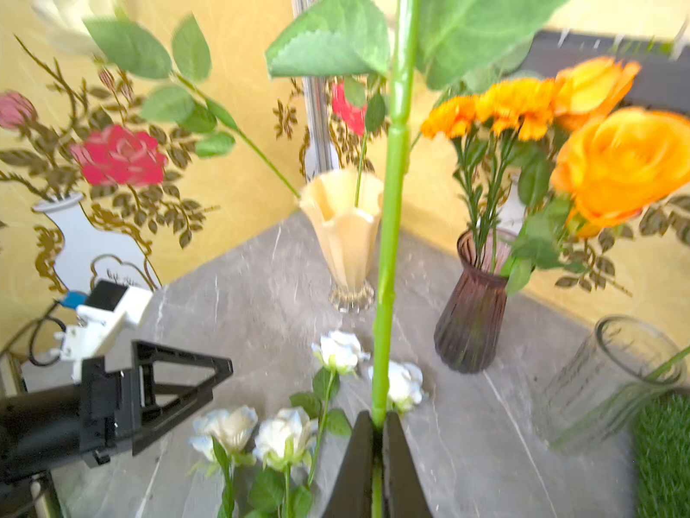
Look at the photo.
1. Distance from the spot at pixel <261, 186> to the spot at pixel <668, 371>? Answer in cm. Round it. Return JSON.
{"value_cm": 79}
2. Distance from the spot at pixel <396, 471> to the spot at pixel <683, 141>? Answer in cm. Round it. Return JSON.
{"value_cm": 23}
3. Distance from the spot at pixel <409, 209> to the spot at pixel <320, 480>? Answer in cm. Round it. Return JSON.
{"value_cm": 71}
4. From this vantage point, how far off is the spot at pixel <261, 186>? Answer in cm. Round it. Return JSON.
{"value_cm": 78}
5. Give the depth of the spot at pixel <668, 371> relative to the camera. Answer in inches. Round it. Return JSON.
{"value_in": 10}
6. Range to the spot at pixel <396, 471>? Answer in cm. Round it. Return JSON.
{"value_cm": 7}
